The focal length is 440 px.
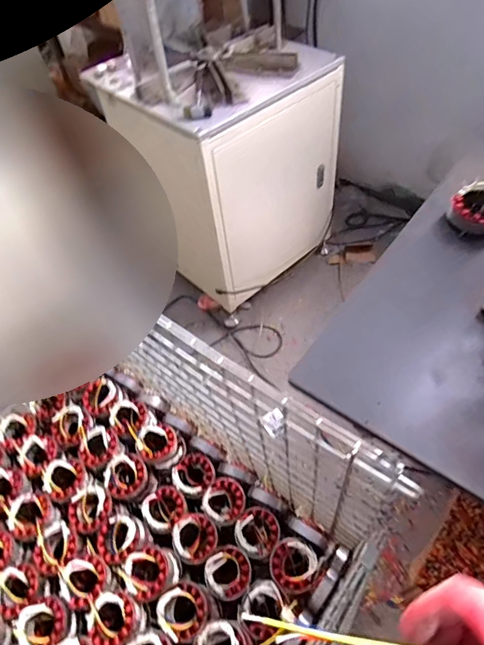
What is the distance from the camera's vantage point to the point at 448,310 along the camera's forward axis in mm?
626

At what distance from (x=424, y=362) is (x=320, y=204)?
41.97 inches

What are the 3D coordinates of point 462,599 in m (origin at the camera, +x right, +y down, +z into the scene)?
(0.131, 0.165, 0.260)

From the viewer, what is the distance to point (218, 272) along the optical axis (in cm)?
144.6

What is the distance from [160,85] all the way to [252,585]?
46.18 inches

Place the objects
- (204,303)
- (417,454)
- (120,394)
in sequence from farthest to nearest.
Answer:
(204,303), (120,394), (417,454)

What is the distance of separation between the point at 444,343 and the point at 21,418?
0.918m

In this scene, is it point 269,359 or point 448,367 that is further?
point 269,359

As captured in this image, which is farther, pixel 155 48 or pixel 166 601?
pixel 155 48

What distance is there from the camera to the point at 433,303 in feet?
2.076

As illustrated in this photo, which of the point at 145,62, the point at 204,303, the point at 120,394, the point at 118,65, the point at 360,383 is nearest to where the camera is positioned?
the point at 360,383

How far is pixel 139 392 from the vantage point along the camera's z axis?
107.8 centimetres

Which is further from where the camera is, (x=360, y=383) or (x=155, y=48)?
(x=155, y=48)

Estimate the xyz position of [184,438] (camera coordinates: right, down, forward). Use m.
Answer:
(-0.132, 0.266, 1.004)

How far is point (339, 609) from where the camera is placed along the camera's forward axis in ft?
2.239

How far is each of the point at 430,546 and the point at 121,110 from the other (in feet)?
4.883

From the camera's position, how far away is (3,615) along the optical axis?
2.599 feet

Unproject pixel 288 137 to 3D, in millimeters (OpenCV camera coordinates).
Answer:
(137, -548, 1292)

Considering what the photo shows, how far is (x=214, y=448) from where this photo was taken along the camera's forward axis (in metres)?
0.974

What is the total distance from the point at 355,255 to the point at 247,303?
0.481 m

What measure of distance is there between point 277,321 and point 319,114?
2.268ft

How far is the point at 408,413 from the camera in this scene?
1.773 feet

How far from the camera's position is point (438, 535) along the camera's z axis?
44.70 inches
